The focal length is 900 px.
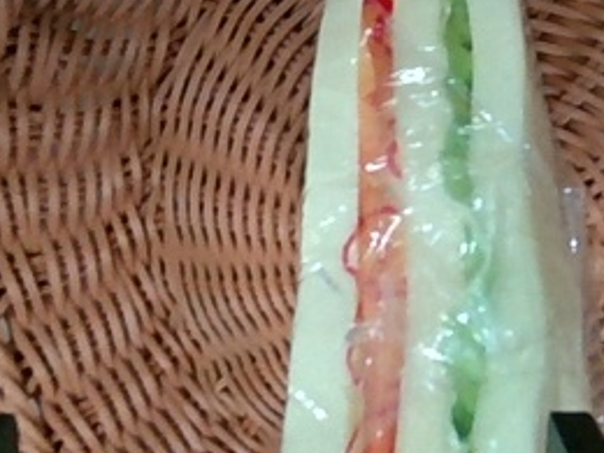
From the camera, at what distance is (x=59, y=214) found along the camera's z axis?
266 millimetres

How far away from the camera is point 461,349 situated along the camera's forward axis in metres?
0.16

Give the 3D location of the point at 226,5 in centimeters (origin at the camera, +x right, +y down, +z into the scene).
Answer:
(-2.1, -6.1, 24.8)

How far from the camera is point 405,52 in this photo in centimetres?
19.6

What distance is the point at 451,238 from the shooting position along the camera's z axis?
171 millimetres

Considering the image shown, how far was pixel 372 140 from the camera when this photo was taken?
0.19 metres

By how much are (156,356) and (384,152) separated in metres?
0.13

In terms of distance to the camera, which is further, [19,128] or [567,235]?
[19,128]

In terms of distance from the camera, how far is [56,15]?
23.5 centimetres

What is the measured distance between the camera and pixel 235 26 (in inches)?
9.86

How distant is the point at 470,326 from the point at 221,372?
5.51 inches

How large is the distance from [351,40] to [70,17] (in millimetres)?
81

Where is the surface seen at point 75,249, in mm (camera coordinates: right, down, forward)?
(-66, 6, 273)

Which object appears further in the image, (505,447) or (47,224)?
(47,224)

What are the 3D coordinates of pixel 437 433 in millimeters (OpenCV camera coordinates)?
(23, 35, 156)

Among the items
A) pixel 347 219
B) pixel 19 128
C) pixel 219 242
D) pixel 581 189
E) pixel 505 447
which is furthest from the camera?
pixel 219 242

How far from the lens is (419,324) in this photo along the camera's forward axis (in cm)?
16.6

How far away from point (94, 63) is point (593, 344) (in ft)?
0.51

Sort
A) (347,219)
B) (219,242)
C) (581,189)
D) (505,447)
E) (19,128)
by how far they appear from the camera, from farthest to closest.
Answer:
(219,242)
(19,128)
(581,189)
(347,219)
(505,447)

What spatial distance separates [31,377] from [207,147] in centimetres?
8.2

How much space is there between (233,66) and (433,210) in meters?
0.10

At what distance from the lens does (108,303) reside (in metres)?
0.28

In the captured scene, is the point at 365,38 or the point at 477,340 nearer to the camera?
the point at 477,340
